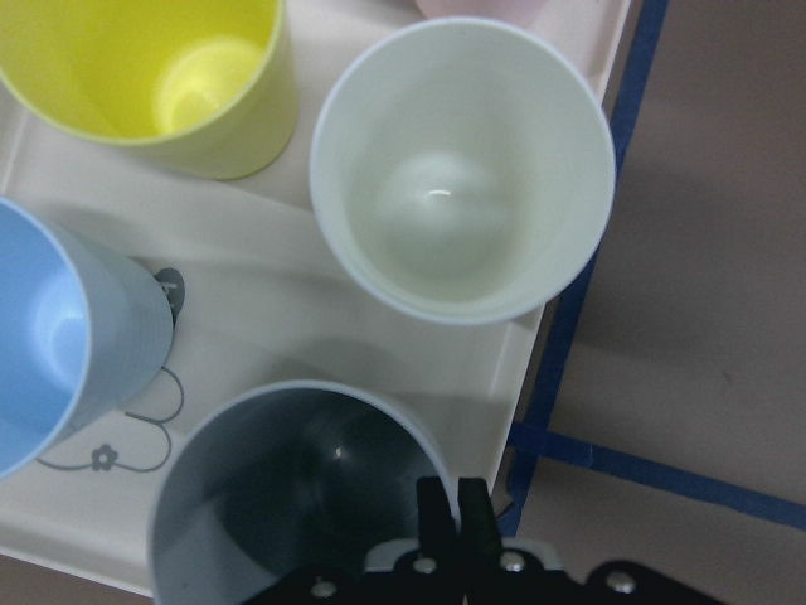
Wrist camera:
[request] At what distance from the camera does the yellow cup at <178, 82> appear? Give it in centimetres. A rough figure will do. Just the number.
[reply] 22
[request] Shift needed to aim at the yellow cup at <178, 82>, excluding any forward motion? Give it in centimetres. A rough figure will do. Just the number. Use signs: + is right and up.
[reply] -10, 13
